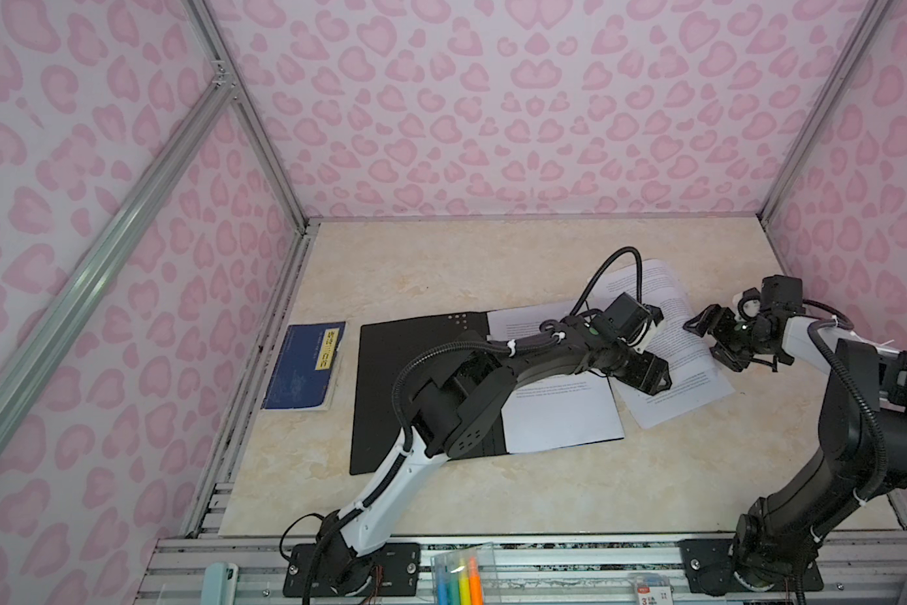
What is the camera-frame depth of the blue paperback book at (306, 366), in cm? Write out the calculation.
Edge pixels: (292, 408), (320, 323)
Real size ≈ 17.6 cm
Size in the image = √((320 − 292)² + (408 − 323)²) = 89 px
Focal length ≈ 490 px
Depth = focal length × real size / size in the image = 490 × 17.6 / 89 = 96.9 cm
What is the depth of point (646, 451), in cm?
86.8
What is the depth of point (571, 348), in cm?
68.7
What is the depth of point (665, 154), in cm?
113.2
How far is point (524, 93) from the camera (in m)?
1.014
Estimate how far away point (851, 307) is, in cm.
98.5
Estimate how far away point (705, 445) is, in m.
0.874
